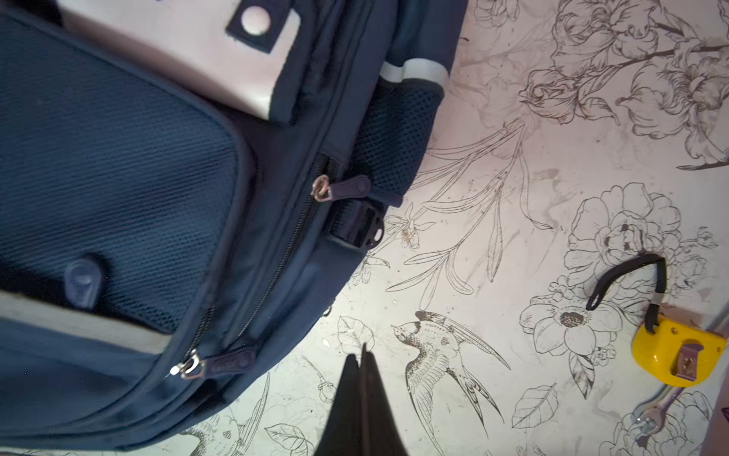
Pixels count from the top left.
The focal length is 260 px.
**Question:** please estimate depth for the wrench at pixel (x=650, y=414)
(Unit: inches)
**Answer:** Approx. 10.3 inches

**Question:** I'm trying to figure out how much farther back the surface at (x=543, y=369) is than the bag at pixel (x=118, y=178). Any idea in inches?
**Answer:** Approx. 5.6 inches

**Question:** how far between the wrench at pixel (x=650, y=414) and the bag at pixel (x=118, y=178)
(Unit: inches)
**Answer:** Approx. 18.7 inches

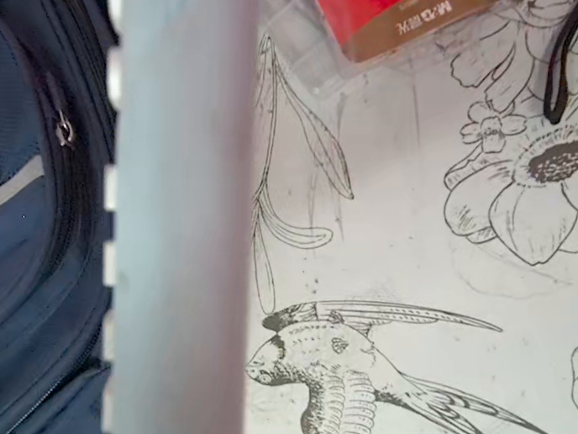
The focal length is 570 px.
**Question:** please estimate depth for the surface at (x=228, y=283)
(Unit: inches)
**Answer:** Approx. 2.5 inches

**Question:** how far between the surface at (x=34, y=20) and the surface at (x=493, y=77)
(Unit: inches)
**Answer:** Approx. 8.9 inches

